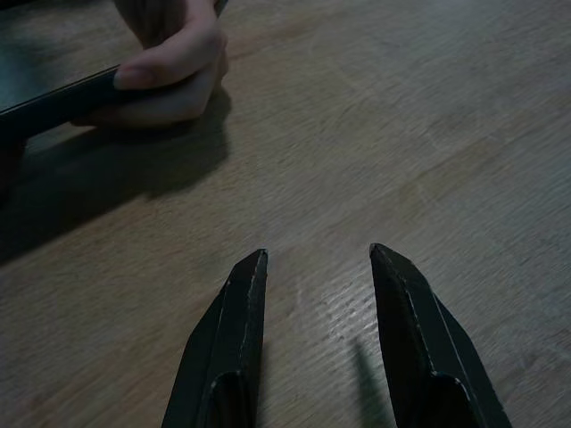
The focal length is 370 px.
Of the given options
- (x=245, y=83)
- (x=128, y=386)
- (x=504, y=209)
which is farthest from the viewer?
(x=245, y=83)

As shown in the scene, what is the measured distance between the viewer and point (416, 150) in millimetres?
211

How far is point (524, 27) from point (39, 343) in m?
0.366

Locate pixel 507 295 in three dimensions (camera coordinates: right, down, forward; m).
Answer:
(0.093, 0.035, 0.155)

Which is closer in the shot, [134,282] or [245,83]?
[134,282]

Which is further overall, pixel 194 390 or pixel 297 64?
pixel 297 64

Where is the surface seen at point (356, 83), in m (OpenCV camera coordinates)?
(0.045, -0.088, 0.246)

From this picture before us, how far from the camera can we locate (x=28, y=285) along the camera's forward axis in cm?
16.3

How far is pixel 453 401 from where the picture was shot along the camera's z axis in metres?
0.064

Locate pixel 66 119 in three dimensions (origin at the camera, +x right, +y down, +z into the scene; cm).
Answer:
(-10.7, -4.5, 17.4)

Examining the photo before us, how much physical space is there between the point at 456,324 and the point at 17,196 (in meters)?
0.218

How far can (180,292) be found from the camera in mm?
162

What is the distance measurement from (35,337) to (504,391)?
0.185 metres

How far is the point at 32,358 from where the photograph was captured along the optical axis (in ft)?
0.477

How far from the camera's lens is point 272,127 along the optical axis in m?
0.223

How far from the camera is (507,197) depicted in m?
0.188

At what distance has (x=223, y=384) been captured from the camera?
0.066 meters

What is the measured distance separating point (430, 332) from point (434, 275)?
0.099 metres

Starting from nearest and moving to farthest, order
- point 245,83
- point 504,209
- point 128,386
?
point 128,386
point 504,209
point 245,83

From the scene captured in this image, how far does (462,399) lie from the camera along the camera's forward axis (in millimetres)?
63

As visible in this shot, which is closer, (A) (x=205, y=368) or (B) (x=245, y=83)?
(A) (x=205, y=368)

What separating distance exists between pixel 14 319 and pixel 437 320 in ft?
0.555

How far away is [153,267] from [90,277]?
0.094 ft
